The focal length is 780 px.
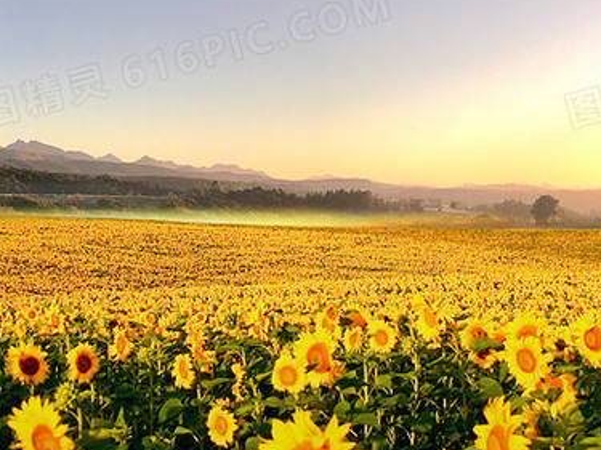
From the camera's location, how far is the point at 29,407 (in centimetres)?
325

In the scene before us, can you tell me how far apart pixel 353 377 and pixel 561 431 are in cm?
189

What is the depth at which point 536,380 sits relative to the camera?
478cm

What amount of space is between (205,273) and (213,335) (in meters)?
28.3

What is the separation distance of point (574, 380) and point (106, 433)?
3.17 metres

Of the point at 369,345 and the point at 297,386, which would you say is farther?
the point at 369,345

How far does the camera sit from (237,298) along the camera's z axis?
19604 mm

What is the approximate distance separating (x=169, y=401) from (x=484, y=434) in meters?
2.35

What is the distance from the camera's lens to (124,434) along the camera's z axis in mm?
4060

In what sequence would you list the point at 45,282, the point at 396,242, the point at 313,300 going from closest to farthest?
the point at 313,300 → the point at 45,282 → the point at 396,242

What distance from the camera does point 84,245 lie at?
145 ft

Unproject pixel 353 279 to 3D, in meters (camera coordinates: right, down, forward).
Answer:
(1.98, 2.25, 31.93)

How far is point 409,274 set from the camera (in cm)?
3481

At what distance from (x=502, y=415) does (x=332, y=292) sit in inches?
766

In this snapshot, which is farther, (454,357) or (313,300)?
(313,300)

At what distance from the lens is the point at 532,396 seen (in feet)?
14.3

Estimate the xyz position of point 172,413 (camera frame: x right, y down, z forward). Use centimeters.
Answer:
(-88, 128, 518)

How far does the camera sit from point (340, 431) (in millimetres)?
2968

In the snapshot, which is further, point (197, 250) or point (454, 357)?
point (197, 250)

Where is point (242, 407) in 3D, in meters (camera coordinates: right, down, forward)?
(-0.36, 1.10, 4.63)

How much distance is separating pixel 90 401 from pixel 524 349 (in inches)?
113

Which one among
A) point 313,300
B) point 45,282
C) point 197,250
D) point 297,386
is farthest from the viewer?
point 197,250

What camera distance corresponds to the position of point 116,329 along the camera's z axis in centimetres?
708
